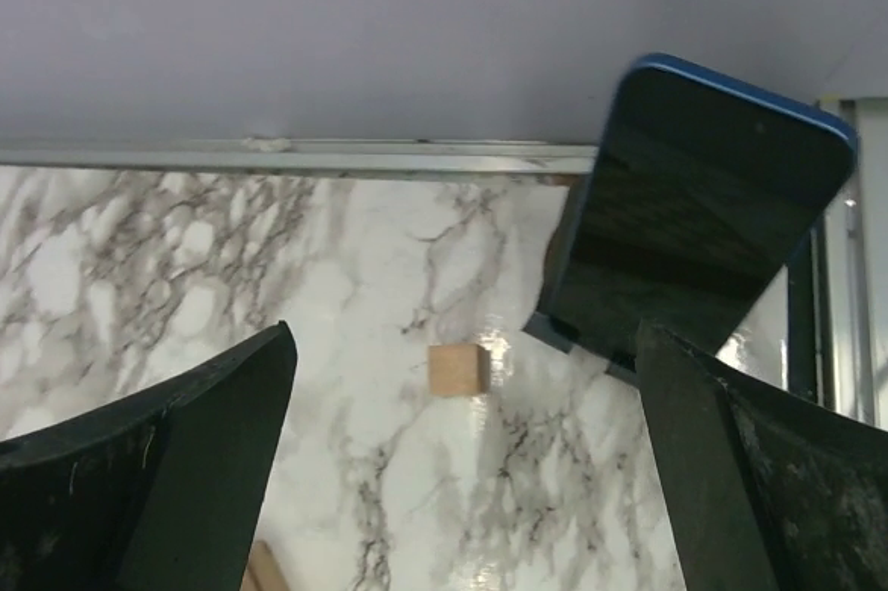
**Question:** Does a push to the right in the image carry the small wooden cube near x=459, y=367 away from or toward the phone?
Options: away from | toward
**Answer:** toward

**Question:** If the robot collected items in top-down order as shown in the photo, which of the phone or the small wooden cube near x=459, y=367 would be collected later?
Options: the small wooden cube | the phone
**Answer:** the small wooden cube

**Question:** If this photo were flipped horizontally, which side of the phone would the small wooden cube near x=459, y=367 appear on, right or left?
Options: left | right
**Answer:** right

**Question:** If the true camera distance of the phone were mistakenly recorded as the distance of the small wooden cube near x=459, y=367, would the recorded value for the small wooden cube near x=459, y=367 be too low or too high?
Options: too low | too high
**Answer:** too low

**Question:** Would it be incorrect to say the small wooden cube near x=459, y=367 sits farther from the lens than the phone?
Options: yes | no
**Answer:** no

